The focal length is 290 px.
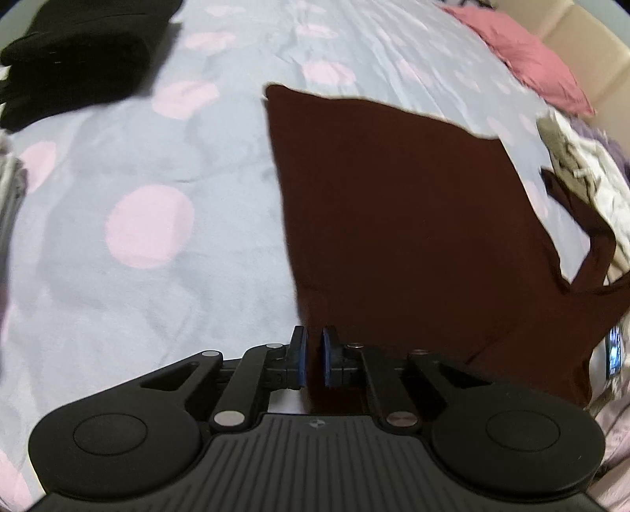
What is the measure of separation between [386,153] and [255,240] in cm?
16.1

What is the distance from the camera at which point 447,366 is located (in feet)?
0.284

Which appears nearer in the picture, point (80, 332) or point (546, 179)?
point (80, 332)

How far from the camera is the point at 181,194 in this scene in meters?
0.210

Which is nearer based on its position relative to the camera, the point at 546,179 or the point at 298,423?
the point at 298,423

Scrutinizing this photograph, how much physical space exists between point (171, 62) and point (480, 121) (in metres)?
0.477

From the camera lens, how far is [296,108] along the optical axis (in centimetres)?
26.1

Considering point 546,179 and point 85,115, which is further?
point 546,179

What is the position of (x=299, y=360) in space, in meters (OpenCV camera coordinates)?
(-0.006, 0.037, 0.109)

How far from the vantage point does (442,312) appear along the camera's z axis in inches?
8.81

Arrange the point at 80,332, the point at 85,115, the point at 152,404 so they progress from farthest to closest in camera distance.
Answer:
the point at 85,115
the point at 80,332
the point at 152,404

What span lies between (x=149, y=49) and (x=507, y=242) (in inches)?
17.01

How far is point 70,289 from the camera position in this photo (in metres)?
0.161

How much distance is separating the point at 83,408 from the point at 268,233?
7.05 inches

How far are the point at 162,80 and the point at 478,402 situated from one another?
1.242ft

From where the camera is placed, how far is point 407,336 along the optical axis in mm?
207

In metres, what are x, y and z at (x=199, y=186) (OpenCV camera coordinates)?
(-0.093, -0.062, 0.217)

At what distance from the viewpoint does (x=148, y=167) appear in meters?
0.211

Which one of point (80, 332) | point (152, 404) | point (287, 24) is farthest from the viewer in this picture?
point (287, 24)

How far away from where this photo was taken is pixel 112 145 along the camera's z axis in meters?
0.209

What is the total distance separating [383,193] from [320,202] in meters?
0.062

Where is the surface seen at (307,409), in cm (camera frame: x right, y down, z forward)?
(-0.5, 9.2, 16.9)

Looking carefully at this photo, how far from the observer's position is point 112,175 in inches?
7.85
